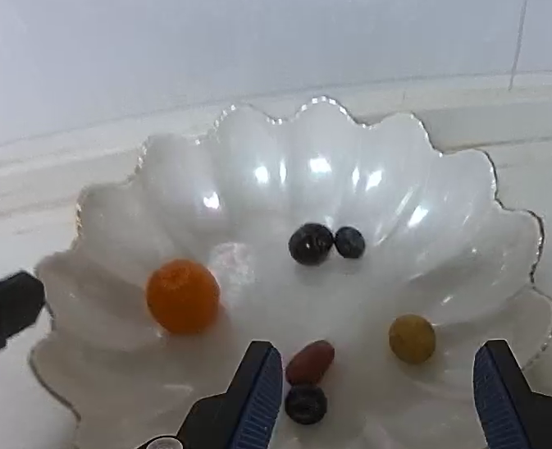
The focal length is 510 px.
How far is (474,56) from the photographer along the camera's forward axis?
0.358 m

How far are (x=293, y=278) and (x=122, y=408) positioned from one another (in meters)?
0.136

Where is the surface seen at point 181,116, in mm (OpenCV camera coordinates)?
(-75, -82, 386)

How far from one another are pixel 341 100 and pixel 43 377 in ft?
0.938

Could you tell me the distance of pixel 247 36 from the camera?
1.127 ft

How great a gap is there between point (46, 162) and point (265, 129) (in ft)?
0.641

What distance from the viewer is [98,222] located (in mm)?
310

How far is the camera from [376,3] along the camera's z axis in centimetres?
32.8

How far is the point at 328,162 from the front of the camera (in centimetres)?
34.6

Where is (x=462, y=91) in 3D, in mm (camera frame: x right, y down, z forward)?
(147, -108, 377)

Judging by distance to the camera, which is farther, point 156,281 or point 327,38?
point 327,38

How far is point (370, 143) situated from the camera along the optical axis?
33.5cm

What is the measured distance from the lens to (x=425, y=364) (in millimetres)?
258

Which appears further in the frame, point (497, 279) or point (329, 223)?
point (329, 223)

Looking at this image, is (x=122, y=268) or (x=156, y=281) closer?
(x=156, y=281)

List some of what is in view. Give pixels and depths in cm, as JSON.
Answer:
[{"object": "white scalloped bowl", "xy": [107, 209], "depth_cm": 31.7}, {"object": "blueberry", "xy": [307, 403], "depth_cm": 24.4}, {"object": "yellow-green fruit", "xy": [411, 337], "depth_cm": 25.7}, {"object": "red date", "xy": [309, 363], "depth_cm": 26.1}]

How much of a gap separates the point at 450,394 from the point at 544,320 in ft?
0.199

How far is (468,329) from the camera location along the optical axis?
253 millimetres
